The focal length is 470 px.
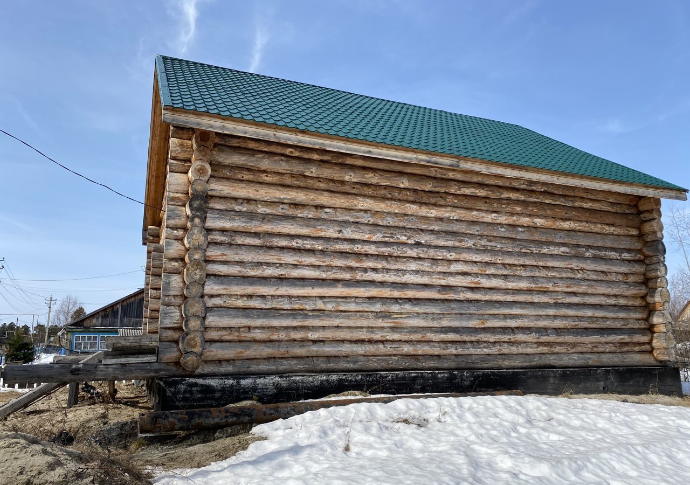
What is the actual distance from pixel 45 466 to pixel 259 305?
135 inches

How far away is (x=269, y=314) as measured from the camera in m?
6.89

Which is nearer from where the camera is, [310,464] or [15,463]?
[15,463]

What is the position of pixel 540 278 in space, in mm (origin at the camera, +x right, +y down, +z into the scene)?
(3776, 703, 9086)

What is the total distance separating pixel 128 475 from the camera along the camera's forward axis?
13.3 ft

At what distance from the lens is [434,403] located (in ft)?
22.2

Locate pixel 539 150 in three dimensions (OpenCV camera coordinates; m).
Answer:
(4.30, -2.04, 10.40)

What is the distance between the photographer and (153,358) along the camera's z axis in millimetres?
6449

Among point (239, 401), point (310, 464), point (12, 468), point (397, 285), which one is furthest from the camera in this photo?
point (397, 285)

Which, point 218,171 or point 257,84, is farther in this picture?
point 257,84

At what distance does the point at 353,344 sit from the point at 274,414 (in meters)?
1.82

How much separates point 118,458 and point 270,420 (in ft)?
7.04

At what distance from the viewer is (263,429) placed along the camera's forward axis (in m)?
5.80

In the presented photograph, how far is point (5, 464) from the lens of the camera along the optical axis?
12.2 ft

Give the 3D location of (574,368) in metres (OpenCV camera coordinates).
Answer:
(4.43, 2.44, 9.06)

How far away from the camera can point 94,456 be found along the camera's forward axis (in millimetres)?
4145

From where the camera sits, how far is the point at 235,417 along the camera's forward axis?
5953 millimetres

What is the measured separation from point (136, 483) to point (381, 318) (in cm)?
445

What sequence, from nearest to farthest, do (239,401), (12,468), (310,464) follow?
(12,468)
(310,464)
(239,401)

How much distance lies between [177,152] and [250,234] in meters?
1.56

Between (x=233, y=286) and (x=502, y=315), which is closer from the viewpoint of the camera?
(x=233, y=286)

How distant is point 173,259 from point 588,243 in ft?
25.8

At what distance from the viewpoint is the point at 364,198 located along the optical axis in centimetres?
777
